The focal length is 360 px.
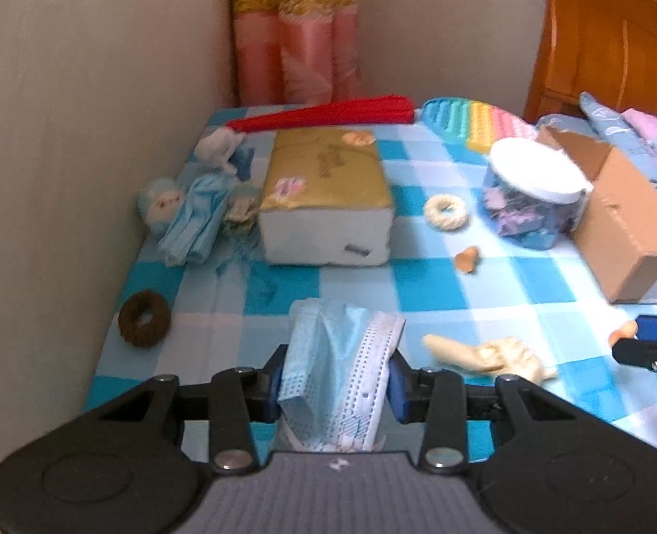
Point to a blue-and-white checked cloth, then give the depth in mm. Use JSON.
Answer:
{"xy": [439, 278], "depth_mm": 279}

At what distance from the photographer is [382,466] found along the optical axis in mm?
58

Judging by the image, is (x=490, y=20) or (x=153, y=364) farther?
(x=490, y=20)

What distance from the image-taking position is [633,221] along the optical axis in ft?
1.078

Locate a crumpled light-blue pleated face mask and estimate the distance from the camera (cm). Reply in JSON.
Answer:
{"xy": [341, 364], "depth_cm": 12.9}

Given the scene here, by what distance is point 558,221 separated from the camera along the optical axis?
0.932 ft

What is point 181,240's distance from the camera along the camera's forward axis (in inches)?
10.18

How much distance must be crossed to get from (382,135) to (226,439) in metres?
0.462

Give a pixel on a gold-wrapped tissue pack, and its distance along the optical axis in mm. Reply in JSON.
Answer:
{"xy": [326, 186], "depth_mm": 257}

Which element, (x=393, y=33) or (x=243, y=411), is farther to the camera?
(x=393, y=33)

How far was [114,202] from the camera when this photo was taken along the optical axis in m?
0.253

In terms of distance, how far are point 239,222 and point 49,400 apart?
0.201 meters

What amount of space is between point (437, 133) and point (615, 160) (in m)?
0.266

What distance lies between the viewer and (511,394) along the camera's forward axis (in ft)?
0.271

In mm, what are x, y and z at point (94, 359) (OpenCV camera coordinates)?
(-171, 67, 214)

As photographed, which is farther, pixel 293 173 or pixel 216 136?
pixel 216 136

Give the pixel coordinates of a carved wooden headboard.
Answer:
(632, 56)

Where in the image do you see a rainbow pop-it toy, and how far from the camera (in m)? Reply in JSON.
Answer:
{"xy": [478, 121], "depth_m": 0.504}

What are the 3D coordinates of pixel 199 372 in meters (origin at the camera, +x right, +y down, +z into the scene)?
(-0.084, 0.068, 0.216)

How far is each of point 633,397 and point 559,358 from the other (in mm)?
79

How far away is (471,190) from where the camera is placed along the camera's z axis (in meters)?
0.374

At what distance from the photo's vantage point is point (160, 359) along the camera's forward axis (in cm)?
22.0

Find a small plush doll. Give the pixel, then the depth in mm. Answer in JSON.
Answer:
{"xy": [162, 201], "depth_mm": 285}
